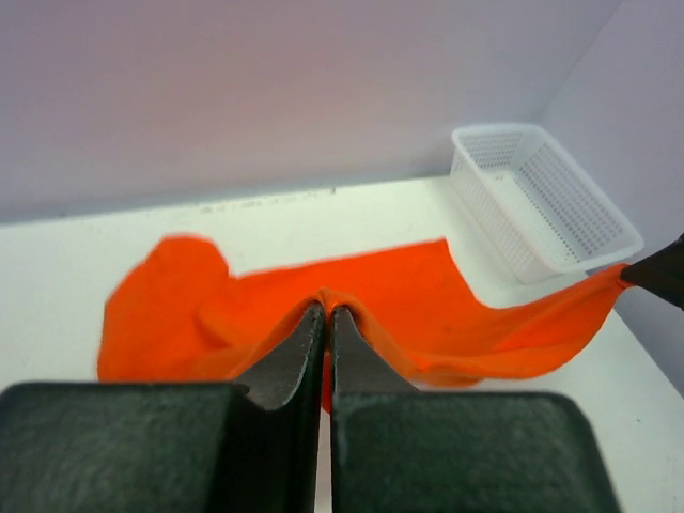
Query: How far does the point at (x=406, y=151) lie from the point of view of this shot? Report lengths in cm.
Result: 80.6 centimetres
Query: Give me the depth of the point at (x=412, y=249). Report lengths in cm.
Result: 73.0 centimetres
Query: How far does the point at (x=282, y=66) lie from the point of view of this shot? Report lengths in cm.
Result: 56.0 centimetres
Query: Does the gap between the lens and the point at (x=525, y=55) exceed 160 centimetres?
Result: no
